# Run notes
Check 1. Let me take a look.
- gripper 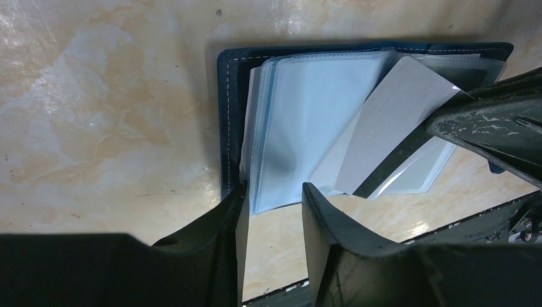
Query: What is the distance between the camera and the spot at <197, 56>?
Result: 106 millimetres
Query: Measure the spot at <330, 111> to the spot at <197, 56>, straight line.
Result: 67 millimetres
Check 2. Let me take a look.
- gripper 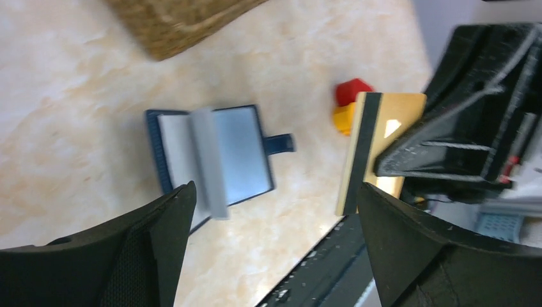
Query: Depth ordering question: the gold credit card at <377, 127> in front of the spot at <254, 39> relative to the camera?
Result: yes
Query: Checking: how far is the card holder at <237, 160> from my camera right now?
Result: 293 millimetres
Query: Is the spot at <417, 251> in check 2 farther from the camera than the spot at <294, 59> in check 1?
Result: no
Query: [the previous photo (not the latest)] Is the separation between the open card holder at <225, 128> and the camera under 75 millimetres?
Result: no
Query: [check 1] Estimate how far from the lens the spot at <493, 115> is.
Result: 127 millimetres
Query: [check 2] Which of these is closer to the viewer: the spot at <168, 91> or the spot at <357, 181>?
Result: the spot at <357, 181>
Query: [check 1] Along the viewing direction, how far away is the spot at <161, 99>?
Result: 112 millimetres
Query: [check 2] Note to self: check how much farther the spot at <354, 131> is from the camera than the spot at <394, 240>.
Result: 67 millimetres
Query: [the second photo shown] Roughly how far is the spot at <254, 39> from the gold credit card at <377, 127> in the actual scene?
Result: 223 millimetres
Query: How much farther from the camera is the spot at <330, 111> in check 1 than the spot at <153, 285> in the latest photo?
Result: 38 millimetres
